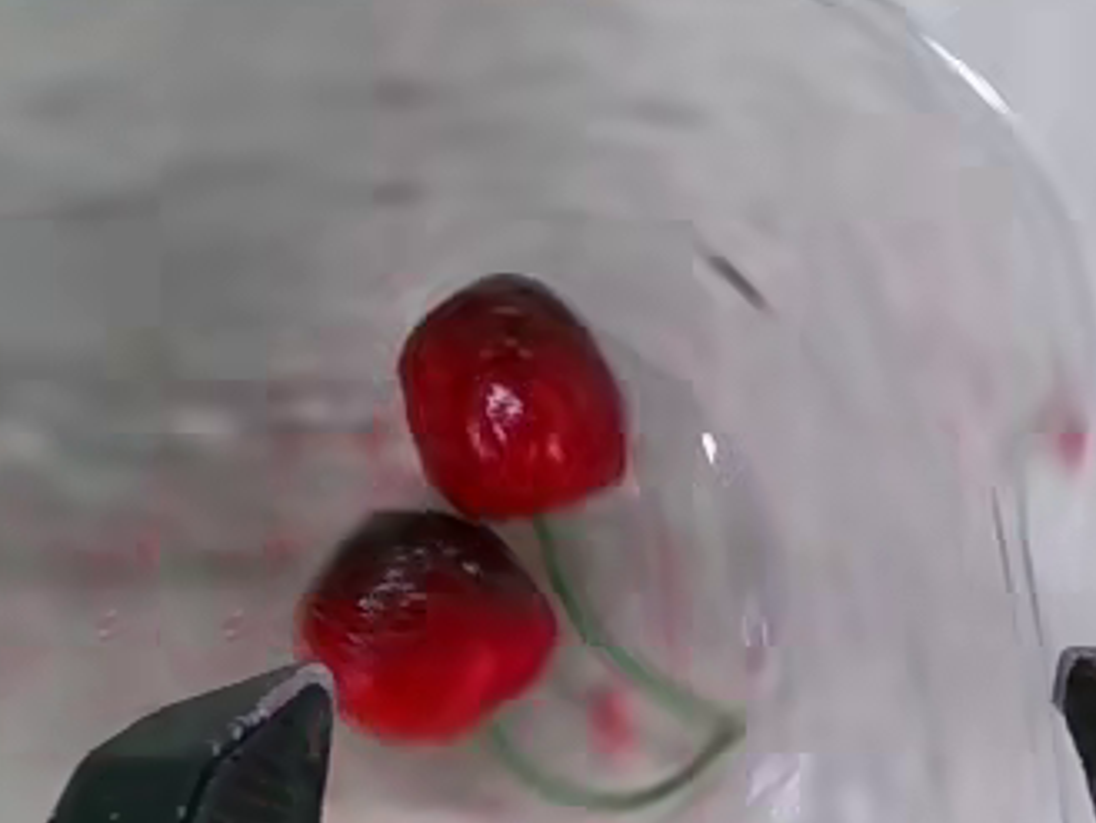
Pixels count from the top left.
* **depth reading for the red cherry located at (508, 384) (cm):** 15
